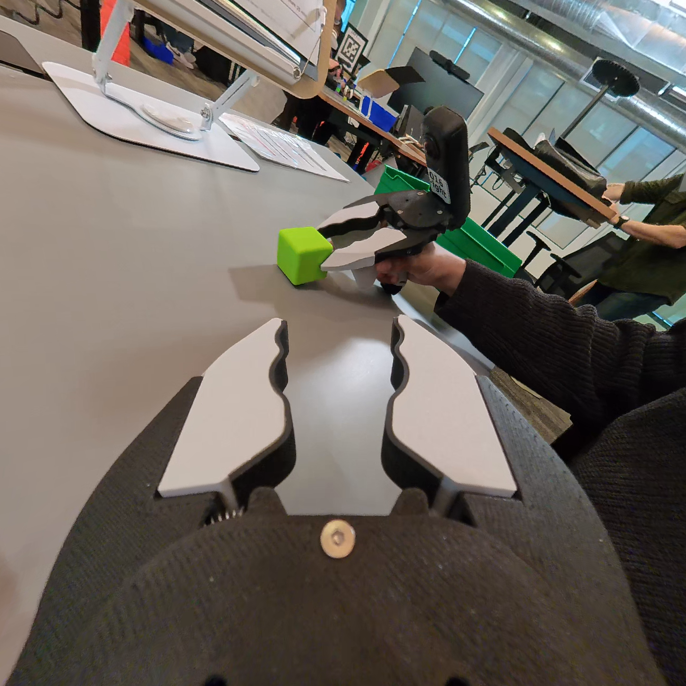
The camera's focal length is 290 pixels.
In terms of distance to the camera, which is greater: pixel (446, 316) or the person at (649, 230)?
The person at (649, 230)
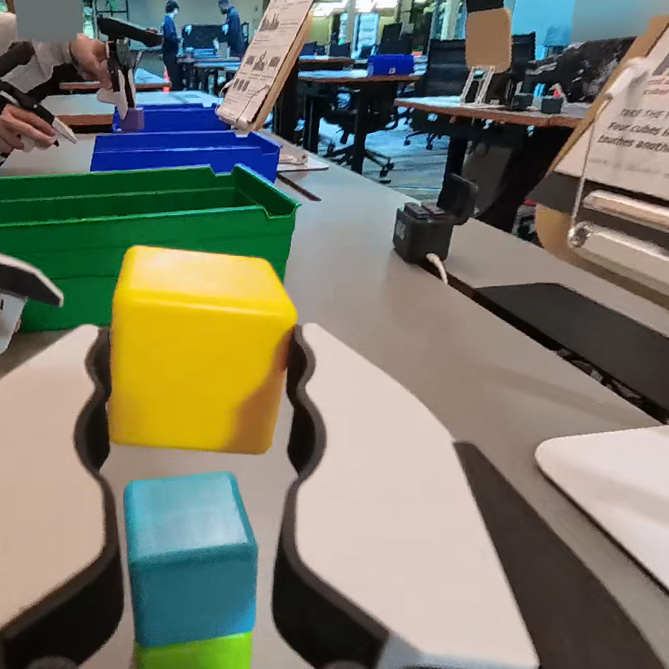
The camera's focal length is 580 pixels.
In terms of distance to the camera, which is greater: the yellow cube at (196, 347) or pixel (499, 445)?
Pixel (499, 445)
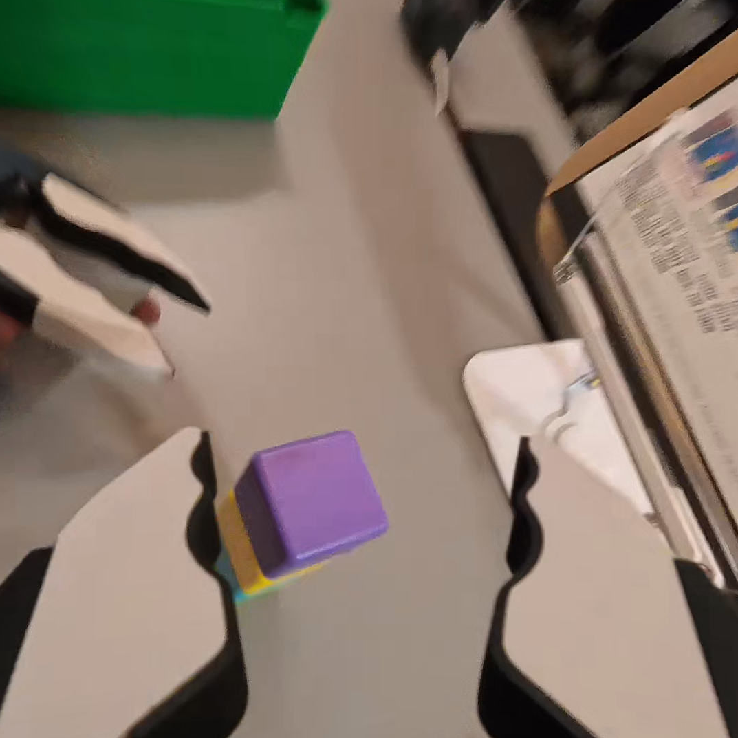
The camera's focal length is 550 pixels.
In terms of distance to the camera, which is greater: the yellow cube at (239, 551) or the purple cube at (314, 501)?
The yellow cube
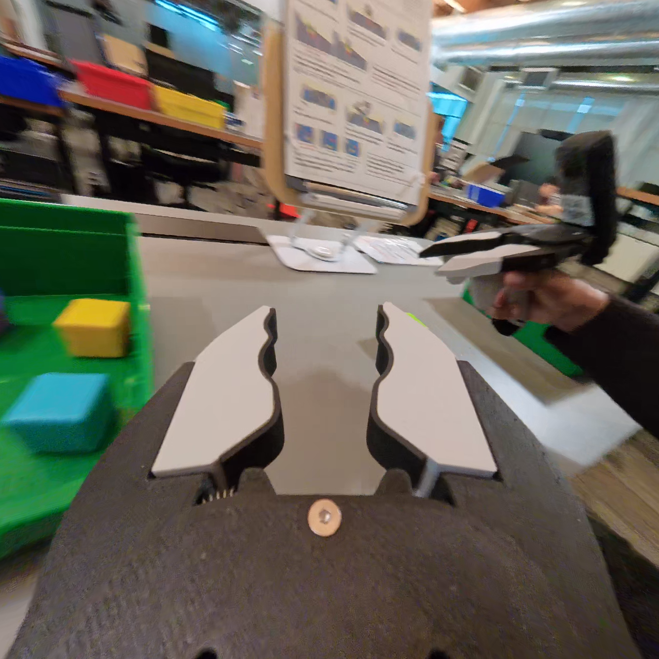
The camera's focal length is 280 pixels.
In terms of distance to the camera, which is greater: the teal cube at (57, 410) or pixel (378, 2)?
Pixel (378, 2)
